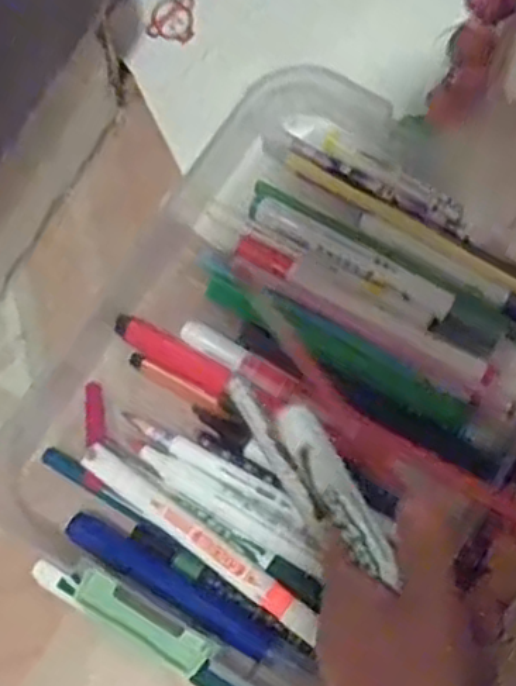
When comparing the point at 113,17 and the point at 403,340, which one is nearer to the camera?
the point at 403,340

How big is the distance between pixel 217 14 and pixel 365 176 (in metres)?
0.131

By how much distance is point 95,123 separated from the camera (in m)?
0.528

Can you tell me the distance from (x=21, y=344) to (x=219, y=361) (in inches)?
4.25

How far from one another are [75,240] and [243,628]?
0.755ft

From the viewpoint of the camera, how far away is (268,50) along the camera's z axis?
1.759 ft

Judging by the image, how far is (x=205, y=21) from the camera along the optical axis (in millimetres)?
538

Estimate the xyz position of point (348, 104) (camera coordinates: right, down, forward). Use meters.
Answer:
(0.049, -0.125, 0.496)

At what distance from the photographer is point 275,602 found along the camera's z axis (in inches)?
16.37

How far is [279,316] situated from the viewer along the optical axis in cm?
47.1

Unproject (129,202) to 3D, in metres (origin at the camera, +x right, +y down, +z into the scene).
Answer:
(-0.070, -0.076, 0.514)

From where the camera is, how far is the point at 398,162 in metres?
0.490

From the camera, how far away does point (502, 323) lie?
463 millimetres

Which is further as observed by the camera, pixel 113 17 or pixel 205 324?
pixel 113 17

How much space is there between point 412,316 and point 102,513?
186 millimetres

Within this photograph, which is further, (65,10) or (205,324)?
(65,10)

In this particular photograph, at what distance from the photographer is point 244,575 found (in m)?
0.418

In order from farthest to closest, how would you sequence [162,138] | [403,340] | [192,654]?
[162,138], [403,340], [192,654]

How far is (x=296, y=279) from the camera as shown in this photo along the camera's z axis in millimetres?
479

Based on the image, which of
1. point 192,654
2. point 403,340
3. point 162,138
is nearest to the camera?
point 192,654

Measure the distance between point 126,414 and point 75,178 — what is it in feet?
0.464

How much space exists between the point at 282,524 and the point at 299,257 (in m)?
0.143

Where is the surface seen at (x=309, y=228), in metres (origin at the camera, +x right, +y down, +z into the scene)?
(0.028, -0.060, 0.491)
